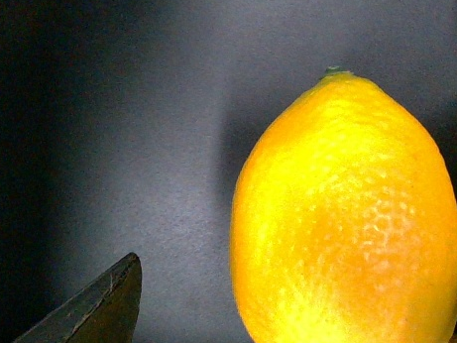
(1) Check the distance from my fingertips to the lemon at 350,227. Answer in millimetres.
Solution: 25 millimetres
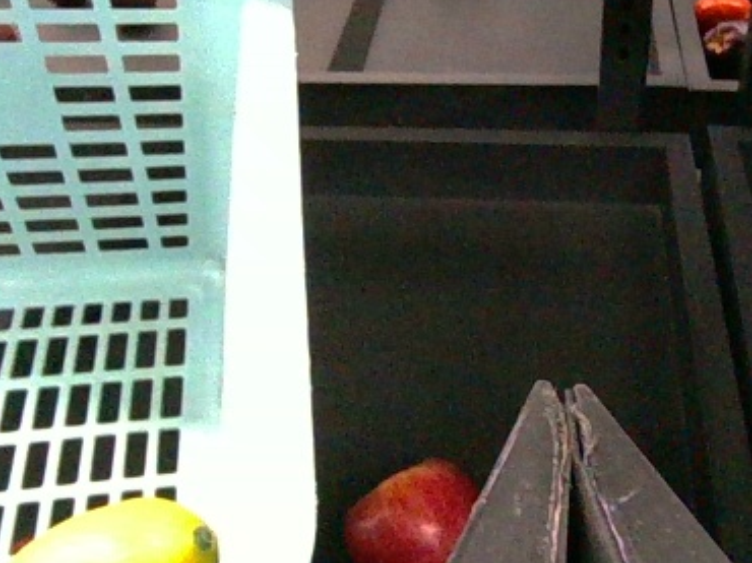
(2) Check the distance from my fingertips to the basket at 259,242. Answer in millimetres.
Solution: 137 millimetres
